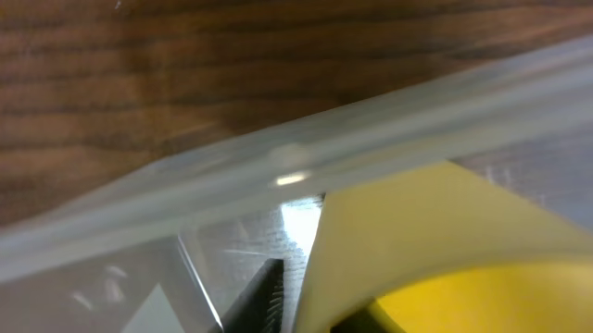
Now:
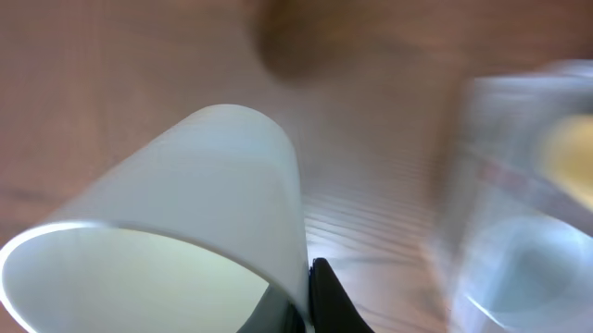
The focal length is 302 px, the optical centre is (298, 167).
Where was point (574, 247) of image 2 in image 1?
out of view
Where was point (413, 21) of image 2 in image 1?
[39, 117]
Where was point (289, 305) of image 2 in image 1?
on the gripper
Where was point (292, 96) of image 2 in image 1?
out of view
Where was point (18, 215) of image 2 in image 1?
out of view
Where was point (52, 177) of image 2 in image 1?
out of view
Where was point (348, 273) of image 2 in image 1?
out of view
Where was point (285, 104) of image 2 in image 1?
out of view
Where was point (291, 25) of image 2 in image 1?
out of view
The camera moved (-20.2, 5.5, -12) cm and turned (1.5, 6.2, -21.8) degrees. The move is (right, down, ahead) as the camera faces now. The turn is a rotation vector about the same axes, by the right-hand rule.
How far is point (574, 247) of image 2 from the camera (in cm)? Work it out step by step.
In image 1: out of view, so can't triangulate
Depth ≈ 28.9 cm
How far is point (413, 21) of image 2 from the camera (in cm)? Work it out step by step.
In image 1: (39, 117)
Lens distortion: small
Without the rotation = (39, 117) rotated by (-1.5, -6.2, 21.8) degrees = (21, 13)
Parallax in x = 21 − 413 = -392 px
Pixels from centre = 21 − 298 = -277 px
Depth = (focal length × move right − pixels from centre × move ahead) / parallax = (302 × (-20.2) − (-277) × (-12)) / (-392) = (-6100.4 − 3324) / (-392) = -9424.4 / (-392) = 24.0 cm
